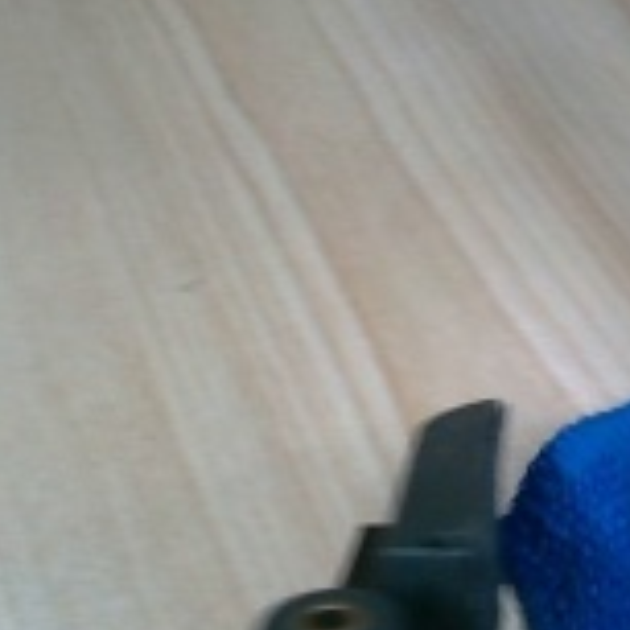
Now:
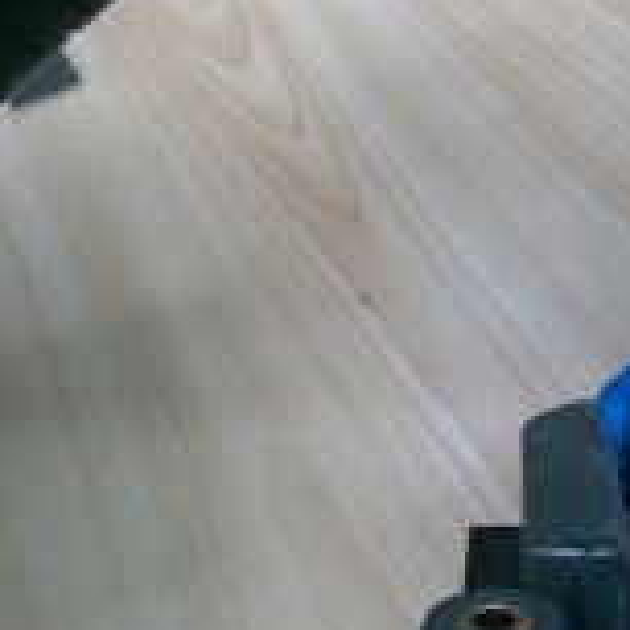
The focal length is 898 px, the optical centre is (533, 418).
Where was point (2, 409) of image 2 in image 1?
out of view
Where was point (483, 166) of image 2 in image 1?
out of view
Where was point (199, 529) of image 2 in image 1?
out of view
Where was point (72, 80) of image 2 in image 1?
out of view
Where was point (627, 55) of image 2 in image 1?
out of view
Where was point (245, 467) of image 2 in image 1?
out of view
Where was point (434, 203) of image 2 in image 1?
out of view
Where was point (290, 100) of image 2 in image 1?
out of view
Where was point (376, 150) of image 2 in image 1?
out of view
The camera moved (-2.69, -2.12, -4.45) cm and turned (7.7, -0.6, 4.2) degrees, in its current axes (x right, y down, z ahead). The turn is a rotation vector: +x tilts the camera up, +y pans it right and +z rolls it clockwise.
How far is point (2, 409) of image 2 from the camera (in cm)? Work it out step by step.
In image 1: out of view, so can't triangulate
Estimated depth ≈ 20.1 cm
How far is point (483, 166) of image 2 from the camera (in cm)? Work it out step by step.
In image 1: out of view, so can't triangulate
Estimated depth ≈ 23.8 cm
